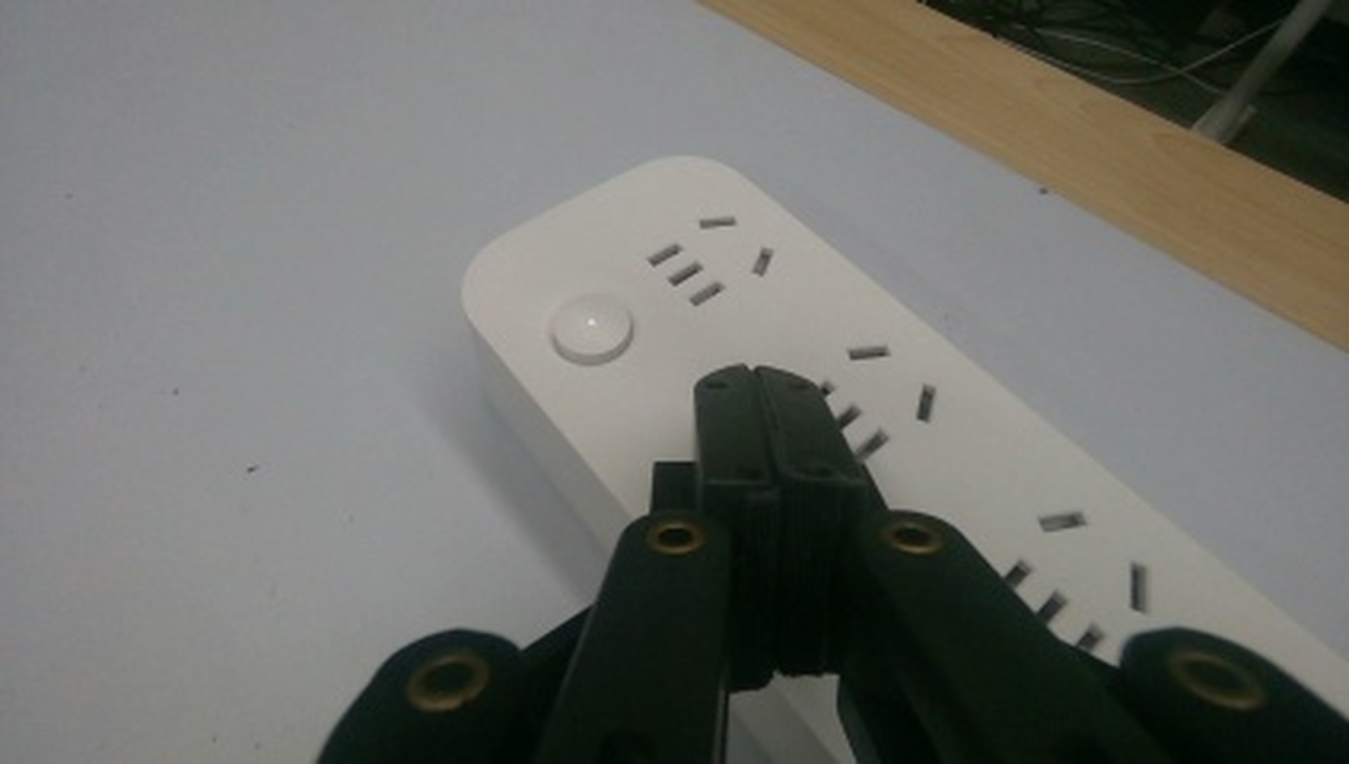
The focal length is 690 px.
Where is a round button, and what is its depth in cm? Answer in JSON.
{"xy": [590, 329], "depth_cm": 12.7}
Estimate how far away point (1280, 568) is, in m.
0.144
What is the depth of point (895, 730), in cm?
6.3
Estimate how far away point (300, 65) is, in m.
0.226
